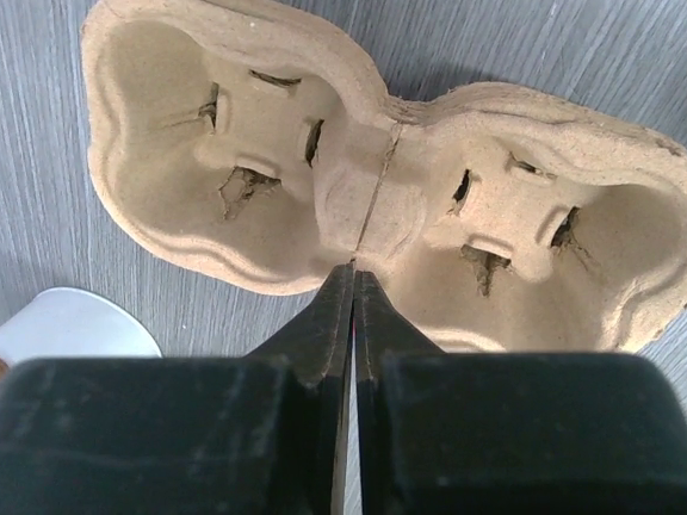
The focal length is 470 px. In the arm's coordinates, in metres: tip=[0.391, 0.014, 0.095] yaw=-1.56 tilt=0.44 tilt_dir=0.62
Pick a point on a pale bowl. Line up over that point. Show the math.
Pale bowl: pixel (62, 324)
Spot straight below the gripper: (363, 260)
Error right in the image ~ -0.198 m
Error up in the image ~ -0.102 m
Image right, in the arm's axes = (cos(yaw), sin(yaw)) = (cos(-1.56), sin(-1.56)) = (0.011, -1.000)
Image up, in the arm's axes = (-sin(yaw), cos(yaw)) = (1.000, 0.011)
Move = error right * image right + error up * image up = -0.198 * (0.011, -1.000) + (-0.102) * (1.000, 0.011) = (-0.104, 0.197) m
Target = tip + move = (0.391, 0.014) + (-0.104, 0.197) = (0.287, 0.211) m
Distance to move = sqrt((-0.104)**2 + 0.197**2) = 0.223 m
Already lined up (within 0.02 m)? 0.223 >= 0.02, so no
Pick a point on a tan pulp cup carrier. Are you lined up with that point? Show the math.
Tan pulp cup carrier: pixel (395, 205)
Spot straight below the gripper: (363, 260)
Error right in the image ~ 0.010 m
Error up in the image ~ 0.022 m
Image right, in the arm's axes = (cos(yaw), sin(yaw)) = (cos(-1.56), sin(-1.56)) = (0.011, -1.000)
Image up, in the arm's axes = (-sin(yaw), cos(yaw)) = (1.000, 0.011)
Move = error right * image right + error up * image up = 0.010 * (0.011, -1.000) + 0.022 * (1.000, 0.011) = (0.022, -0.010) m
Target = tip + move = (0.391, 0.014) + (0.022, -0.010) = (0.413, 0.004) m
Distance to move = sqrt(0.022**2 + (-0.010)**2) = 0.024 m
Lined up (within 0.02 m)? 0.024 >= 0.02, so no
